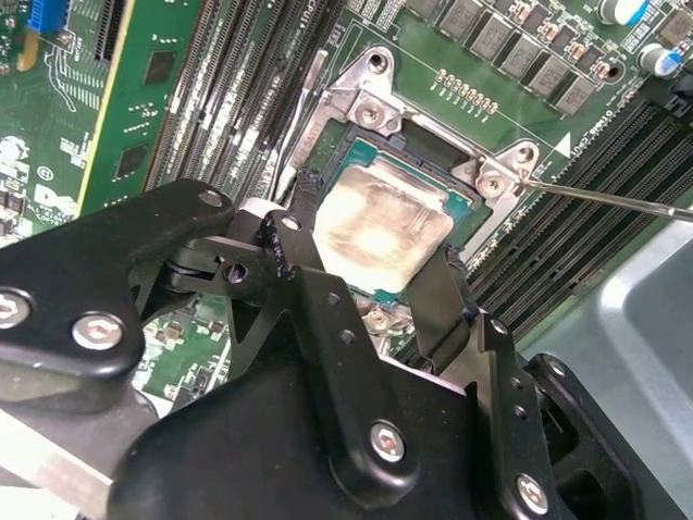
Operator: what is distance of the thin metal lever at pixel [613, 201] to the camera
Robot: Its depth is about 10.9 cm.
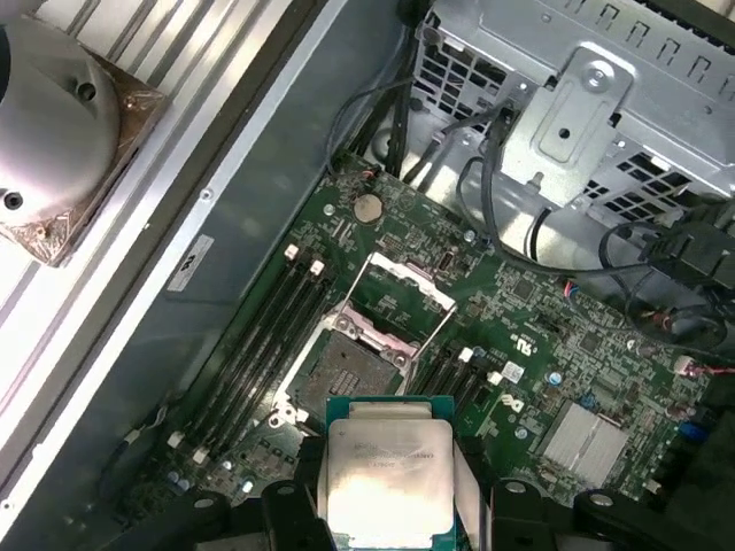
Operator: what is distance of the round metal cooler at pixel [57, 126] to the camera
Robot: Its depth is about 29.5 cm.
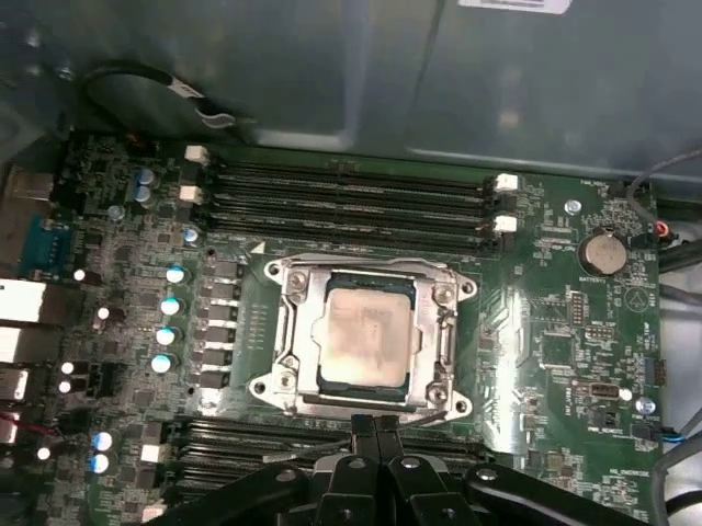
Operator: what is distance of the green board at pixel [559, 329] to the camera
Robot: Its depth is about 20.9 cm.
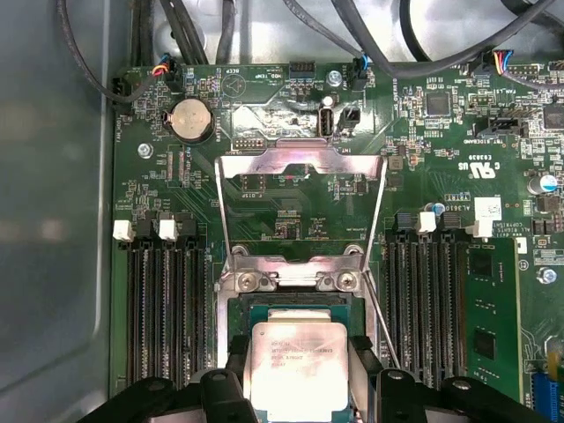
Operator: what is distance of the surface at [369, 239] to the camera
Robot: Its depth is about 16.9 cm.
